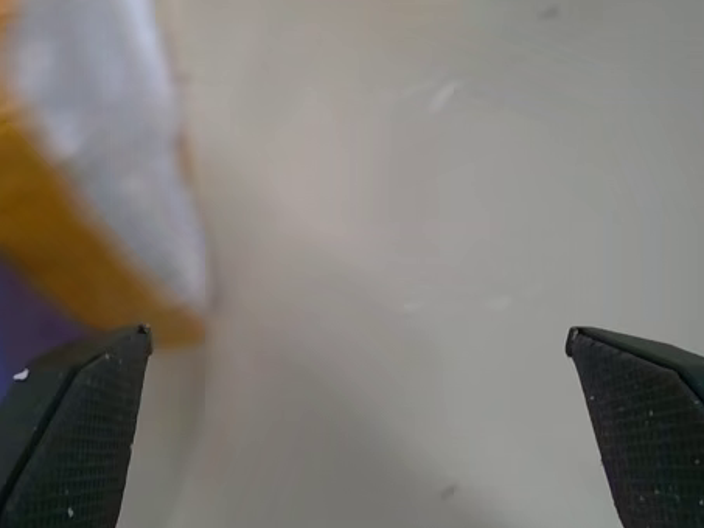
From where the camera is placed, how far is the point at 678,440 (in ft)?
0.251

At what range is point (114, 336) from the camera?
90 mm

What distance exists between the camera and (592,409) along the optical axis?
0.100 meters

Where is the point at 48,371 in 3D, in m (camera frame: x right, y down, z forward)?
(-0.037, 0.013, 0.073)

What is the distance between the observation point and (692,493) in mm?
74

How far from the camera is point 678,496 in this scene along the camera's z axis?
7.6cm

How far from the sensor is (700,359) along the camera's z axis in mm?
82

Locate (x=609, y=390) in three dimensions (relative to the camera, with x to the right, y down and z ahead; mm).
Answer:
(38, 19, 94)

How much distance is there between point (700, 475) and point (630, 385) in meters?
0.018

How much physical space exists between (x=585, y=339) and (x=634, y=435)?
1.9 cm

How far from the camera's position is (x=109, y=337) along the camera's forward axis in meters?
0.089

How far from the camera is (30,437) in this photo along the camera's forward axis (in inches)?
2.42

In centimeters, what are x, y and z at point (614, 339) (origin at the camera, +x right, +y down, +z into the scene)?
(4.0, 1.2, 9.6)

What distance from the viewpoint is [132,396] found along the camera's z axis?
0.299 feet
